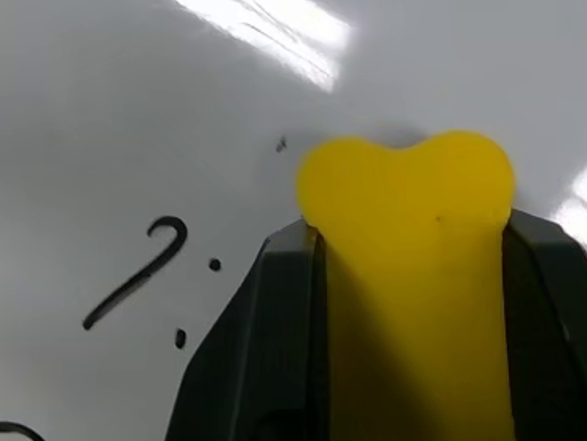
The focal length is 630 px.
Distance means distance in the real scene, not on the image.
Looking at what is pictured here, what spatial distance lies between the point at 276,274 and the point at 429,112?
0.050m

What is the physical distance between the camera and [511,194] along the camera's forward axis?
8.8 cm

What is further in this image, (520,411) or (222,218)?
(222,218)

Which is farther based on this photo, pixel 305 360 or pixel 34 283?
pixel 34 283

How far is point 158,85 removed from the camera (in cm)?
11.9

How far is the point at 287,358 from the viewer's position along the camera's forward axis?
0.067 meters

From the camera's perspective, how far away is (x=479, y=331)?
0.286 feet

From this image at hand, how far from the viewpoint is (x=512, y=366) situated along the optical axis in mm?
84

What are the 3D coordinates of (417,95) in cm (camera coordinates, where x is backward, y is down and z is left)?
(-11.2, -2.3, -2.2)

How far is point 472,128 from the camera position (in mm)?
110

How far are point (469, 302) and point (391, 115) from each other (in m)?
0.040

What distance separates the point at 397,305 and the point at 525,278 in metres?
0.018

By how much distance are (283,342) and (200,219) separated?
5.3 cm

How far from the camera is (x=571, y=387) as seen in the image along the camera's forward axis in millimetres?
65

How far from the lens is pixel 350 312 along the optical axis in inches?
3.48

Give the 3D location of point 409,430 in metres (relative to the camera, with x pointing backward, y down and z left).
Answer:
(-0.087, 0.029, -0.016)

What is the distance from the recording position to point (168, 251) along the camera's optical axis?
119mm

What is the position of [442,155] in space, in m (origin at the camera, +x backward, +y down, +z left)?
(-0.091, -0.010, -0.022)

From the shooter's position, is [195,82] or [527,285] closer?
[527,285]

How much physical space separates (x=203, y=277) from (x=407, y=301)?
0.044 meters

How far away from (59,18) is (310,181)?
0.065 metres
